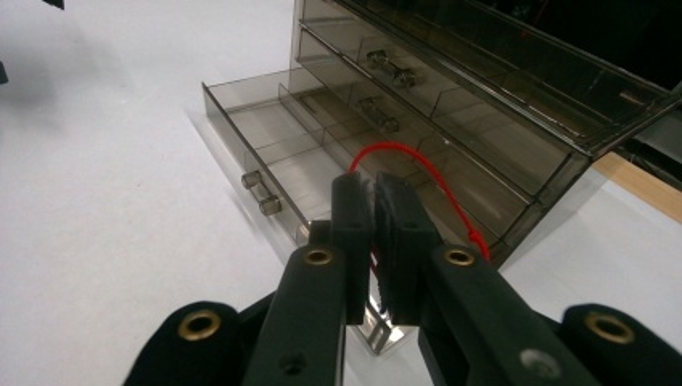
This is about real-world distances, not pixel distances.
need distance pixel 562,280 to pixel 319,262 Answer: The real-world distance between pixel 562,280 and pixel 319,262 is approximately 8.5 inches.
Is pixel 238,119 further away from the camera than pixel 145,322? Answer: Yep
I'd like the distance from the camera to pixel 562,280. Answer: Relative to the camera, pixel 562,280 sits at a depth of 8.8 inches.
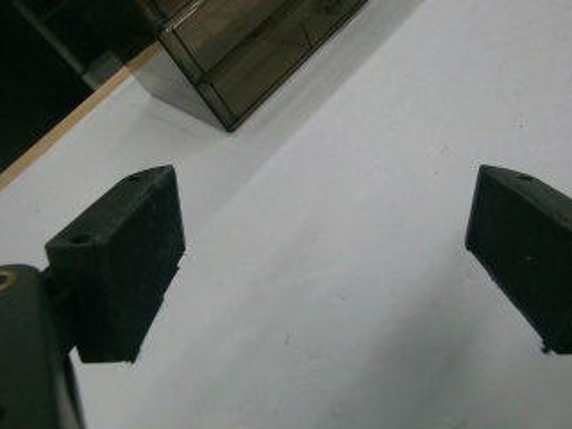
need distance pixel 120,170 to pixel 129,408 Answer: The real-world distance between pixel 120,170 and pixel 129,408 is approximately 6.5 inches.
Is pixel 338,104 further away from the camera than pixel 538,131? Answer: Yep
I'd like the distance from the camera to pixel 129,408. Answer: Relative to the camera, pixel 129,408 sits at a depth of 6.1 inches.
